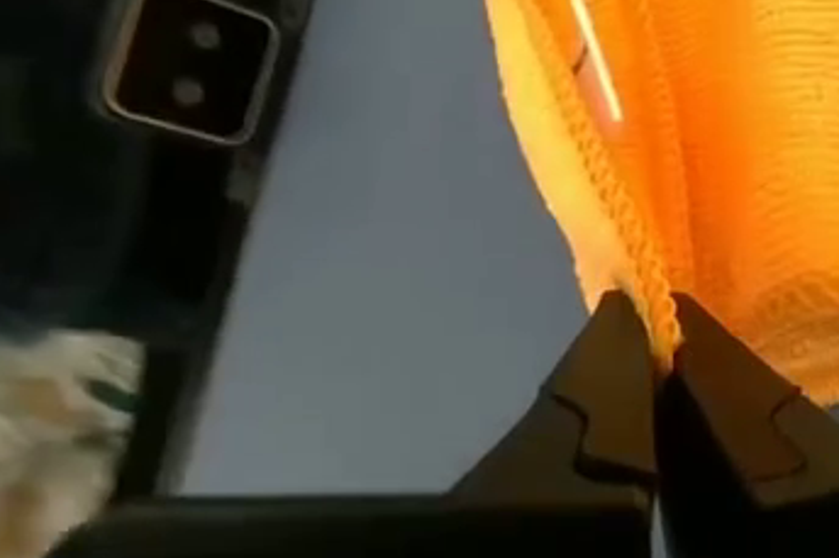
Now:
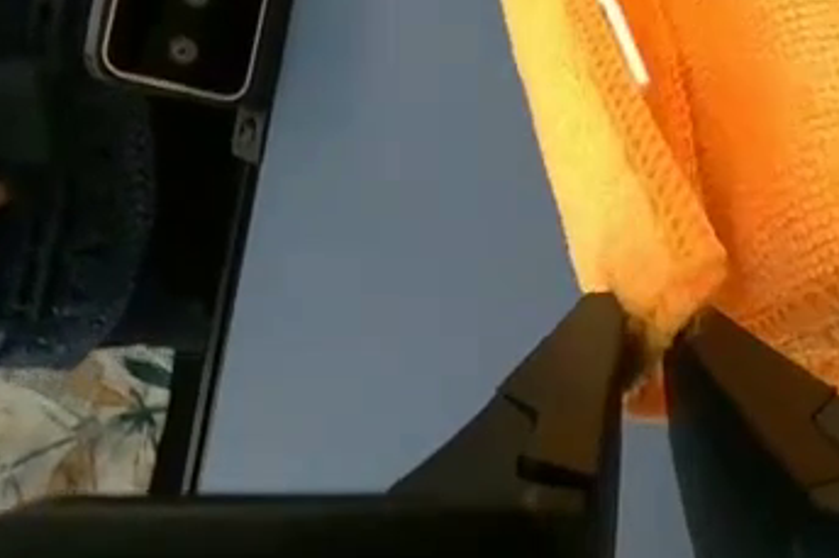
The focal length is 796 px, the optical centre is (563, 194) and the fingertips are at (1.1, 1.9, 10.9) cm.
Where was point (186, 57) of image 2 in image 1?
[191, 99]
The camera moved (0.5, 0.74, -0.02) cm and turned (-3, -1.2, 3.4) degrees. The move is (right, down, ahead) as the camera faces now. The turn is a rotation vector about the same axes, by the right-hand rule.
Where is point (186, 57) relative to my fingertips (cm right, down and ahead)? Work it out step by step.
Same point in image 1: (191, 99)
Lens distortion: small, but the parallax is too slight for a reliable depth
Depth by eye ~ 24.3 cm
Right of the camera = (x - centre x) * depth / focal length = (186 - 563) * 24.3 / 796 = -11.5 cm
Down from the camera = (y - centre y) * depth / focal length = (57 - 194) * 24.3 / 796 = -4.2 cm
Offset = (right, down, depth) - fingertips = (-11.5, -4.2, 24.3) - (1.1, 1.9, 10.9) = (-12.6, -6.1, 13.4) cm
Between the fingers? no
